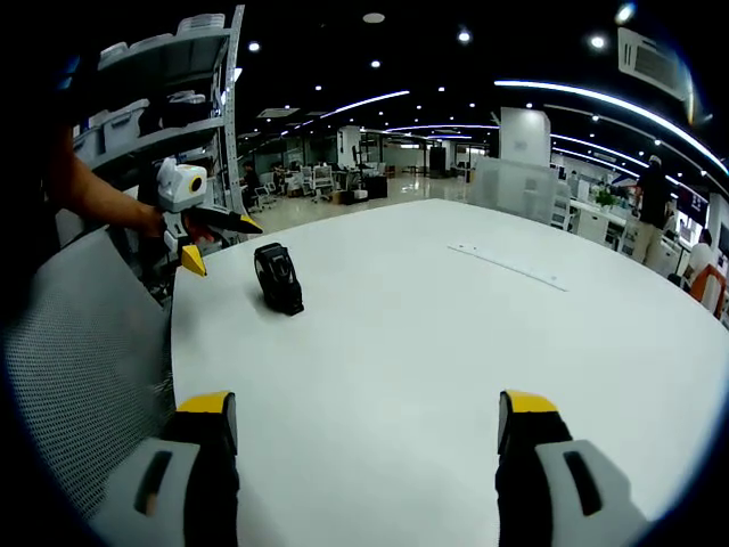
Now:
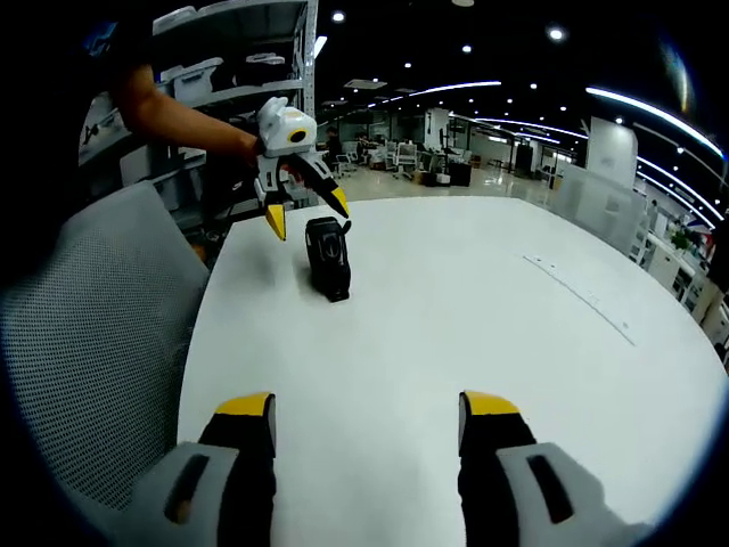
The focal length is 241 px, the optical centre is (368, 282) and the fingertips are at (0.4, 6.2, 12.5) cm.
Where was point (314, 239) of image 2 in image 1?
[265, 263]
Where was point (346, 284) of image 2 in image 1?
[299, 298]
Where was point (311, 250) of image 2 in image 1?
[262, 273]
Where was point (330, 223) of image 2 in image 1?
[276, 248]
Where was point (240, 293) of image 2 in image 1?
[203, 324]
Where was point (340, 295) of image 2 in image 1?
[297, 308]
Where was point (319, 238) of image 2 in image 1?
[270, 261]
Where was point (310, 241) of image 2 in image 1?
[261, 266]
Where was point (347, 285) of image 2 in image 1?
[301, 299]
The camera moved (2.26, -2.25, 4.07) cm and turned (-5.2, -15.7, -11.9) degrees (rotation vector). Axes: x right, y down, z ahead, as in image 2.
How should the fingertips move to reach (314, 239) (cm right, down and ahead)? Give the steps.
Same point in image 1: (265, 263)
Lens distortion: too large to triangulate
Estimated depth ≈ 29.5 cm
Right of the camera ≈ -6.8 cm
Down from the camera ≈ -5.3 cm
Offset = (right, down, depth) - fingertips = (-6.8, -5.3, 29.5) - (0.4, 6.2, 12.5) = (-7.2, -11.5, 17.0) cm
Between the fingers? no
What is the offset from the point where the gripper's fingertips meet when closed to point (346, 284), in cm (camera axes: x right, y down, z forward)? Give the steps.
Same point in image 1: (299, 298)
Lens distortion: too large to triangulate
Estimated depth ≈ 30.8 cm
Right of the camera = (x - centre x) · depth / focal length = (346 - 368) · 30.8 / 241 = -2.8 cm
Down from the camera = (y - centre y) · depth / focal length = (284 - 282) · 30.8 / 241 = 0.3 cm
Offset = (right, down, depth) - fingertips = (-2.8, 0.3, 30.8) - (0.4, 6.2, 12.5) = (-3.2, -5.9, 18.3) cm
Between the fingers? no
